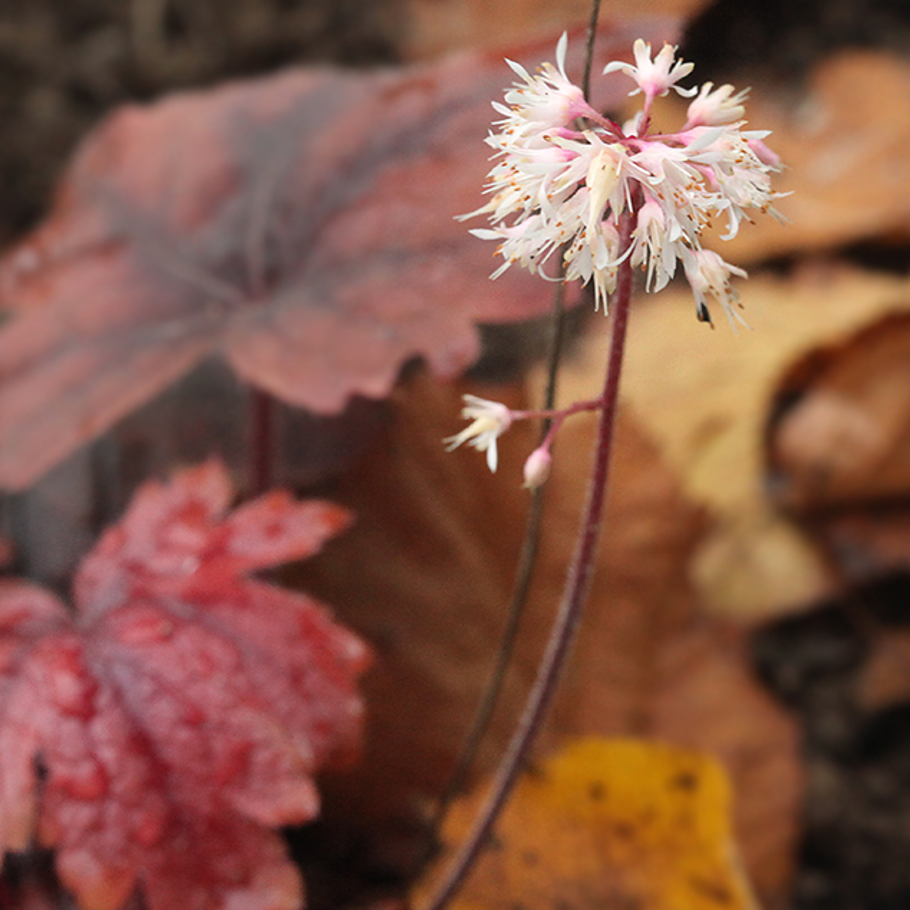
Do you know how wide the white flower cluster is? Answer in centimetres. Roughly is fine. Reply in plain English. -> I'd put it at 4 cm.
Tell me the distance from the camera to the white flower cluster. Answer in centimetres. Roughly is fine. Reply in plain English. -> It's roughly 26 cm from the lens.
